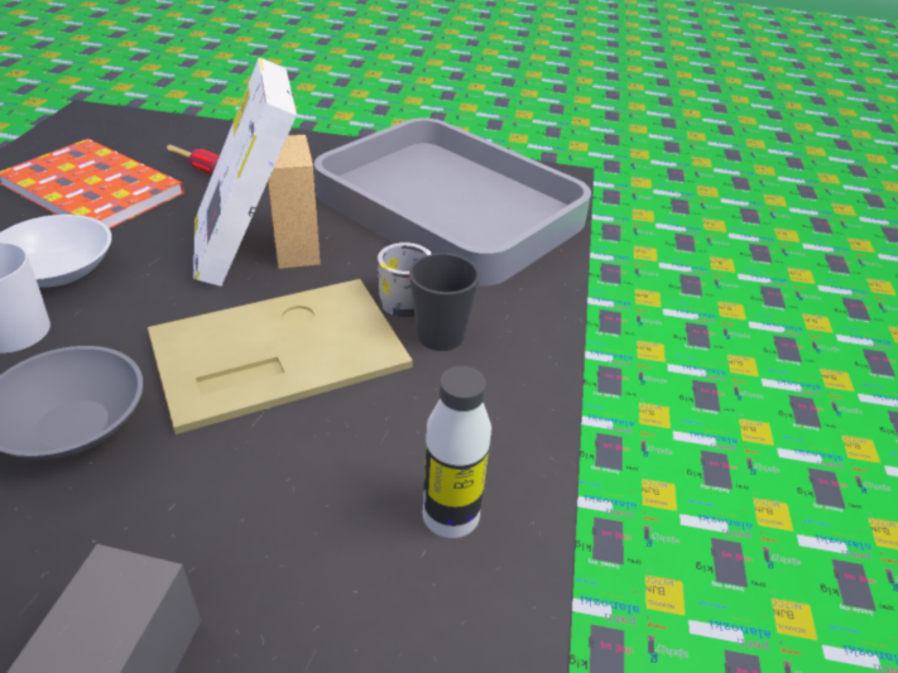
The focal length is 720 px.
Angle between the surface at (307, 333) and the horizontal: 0 deg
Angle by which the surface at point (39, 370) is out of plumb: 37 deg
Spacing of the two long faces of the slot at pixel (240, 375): 2.4 cm
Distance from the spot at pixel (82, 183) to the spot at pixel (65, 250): 13.1 cm
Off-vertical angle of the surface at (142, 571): 90 deg
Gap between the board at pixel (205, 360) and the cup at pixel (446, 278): 2.1 cm
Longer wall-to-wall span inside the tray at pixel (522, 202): 28.5 cm
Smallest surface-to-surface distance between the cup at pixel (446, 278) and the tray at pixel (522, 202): 6.6 cm
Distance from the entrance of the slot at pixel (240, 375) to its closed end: 0.6 cm
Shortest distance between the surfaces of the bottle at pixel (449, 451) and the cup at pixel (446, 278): 15.9 cm
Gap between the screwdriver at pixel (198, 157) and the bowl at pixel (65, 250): 18.1 cm
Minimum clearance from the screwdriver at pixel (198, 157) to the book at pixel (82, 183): 4.4 cm
